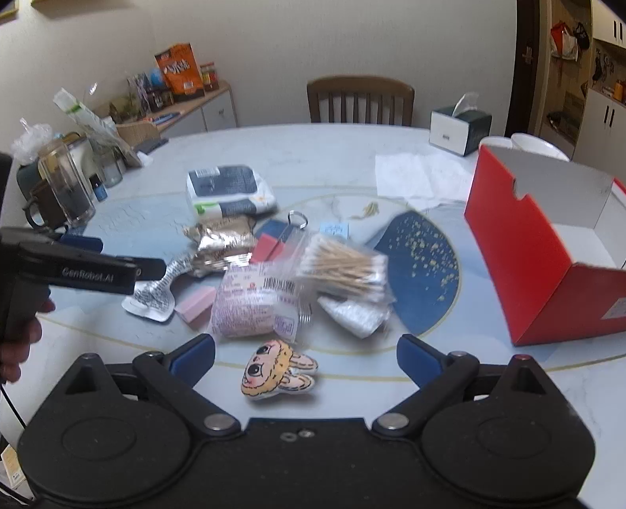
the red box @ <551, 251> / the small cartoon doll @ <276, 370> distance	23.1 centimetres
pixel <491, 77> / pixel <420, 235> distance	117.9 centimetres
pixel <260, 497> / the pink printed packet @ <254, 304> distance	20.0 centimetres
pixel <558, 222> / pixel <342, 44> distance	107.7 centimetres
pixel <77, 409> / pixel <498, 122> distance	154.4 centimetres
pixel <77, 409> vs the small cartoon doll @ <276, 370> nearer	pixel <77, 409>
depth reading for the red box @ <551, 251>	17.4 centimetres
